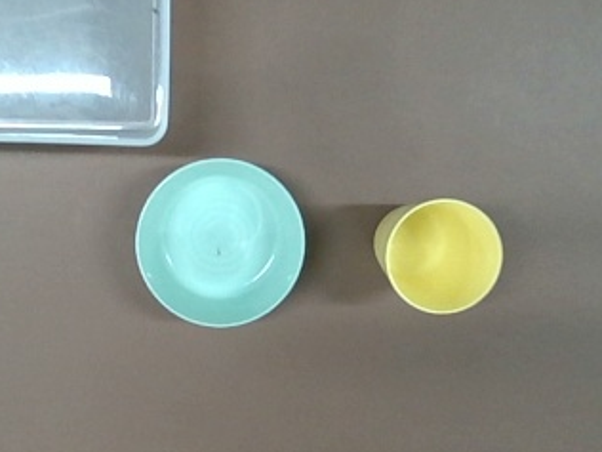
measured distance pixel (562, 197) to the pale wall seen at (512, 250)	No pale wall visible.
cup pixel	(441, 254)
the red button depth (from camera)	Not in frame.
